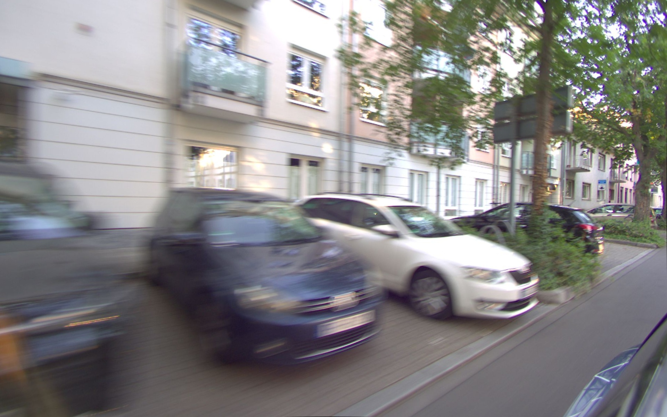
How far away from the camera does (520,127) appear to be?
28.2 ft

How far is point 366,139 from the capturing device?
12006mm

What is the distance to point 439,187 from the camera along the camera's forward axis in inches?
593

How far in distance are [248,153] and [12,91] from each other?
4743 millimetres

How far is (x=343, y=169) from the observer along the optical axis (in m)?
11.3

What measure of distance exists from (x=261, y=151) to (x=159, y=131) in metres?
2.57

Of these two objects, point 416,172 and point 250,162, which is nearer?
point 250,162

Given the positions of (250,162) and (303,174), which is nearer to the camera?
(250,162)

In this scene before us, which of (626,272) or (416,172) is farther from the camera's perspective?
(416,172)

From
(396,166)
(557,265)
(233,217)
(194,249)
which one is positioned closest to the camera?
(194,249)

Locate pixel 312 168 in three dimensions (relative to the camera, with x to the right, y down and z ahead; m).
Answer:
(-0.51, -1.08, 10.80)

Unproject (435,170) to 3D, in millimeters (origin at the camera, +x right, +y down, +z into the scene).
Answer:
(4572, -1406, 14887)

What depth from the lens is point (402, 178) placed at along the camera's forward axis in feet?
44.1

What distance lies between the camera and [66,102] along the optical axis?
6587 millimetres

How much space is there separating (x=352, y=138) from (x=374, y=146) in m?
1.24

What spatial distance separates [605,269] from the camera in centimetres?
801

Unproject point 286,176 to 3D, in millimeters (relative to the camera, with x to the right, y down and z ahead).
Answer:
(-1226, -770, 9917)

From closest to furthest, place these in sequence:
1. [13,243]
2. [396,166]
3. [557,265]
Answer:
[13,243] → [557,265] → [396,166]

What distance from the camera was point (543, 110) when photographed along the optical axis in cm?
686

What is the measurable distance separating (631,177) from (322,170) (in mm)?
51018

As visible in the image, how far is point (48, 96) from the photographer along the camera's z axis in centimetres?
642

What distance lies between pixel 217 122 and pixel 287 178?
2549 mm

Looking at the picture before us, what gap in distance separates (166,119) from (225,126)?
4.66 feet
